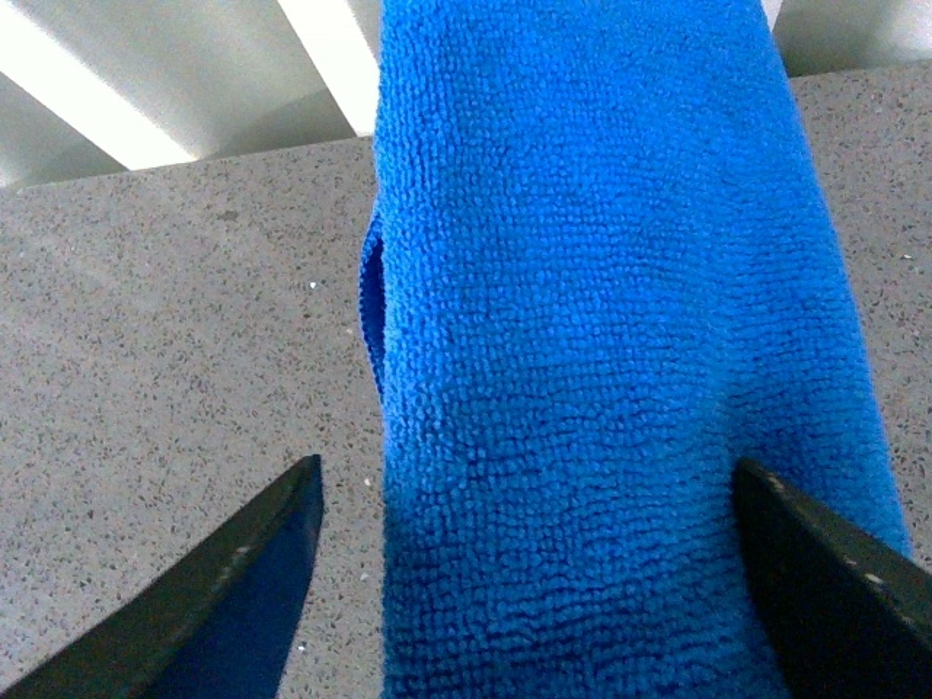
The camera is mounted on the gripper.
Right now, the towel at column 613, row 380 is 1.0 in from the gripper tips.
